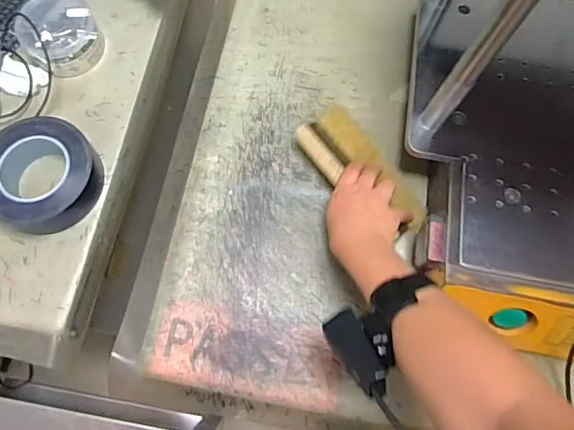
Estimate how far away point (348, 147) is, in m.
0.606
